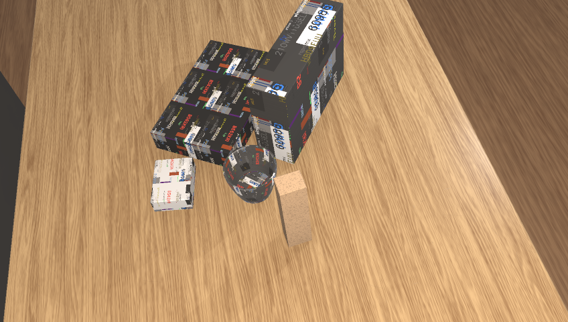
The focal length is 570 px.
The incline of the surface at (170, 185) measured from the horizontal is 0°.
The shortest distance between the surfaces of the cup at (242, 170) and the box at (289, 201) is 4.4 cm.
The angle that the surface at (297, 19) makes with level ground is 0°.
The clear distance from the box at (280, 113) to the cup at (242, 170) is 2.2 cm.
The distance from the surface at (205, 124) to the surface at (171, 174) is 8.9 cm.
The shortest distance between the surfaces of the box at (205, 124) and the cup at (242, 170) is 1.4 cm.
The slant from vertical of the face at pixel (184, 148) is 0°.
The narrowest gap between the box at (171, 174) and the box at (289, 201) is 13.3 cm.
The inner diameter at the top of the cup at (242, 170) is 7.0 cm.
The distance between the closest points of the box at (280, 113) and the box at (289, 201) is 10.0 cm.
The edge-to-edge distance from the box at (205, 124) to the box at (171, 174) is 1.3 cm.
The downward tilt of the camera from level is 54°.
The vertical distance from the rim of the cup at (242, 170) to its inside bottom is 4.7 cm.
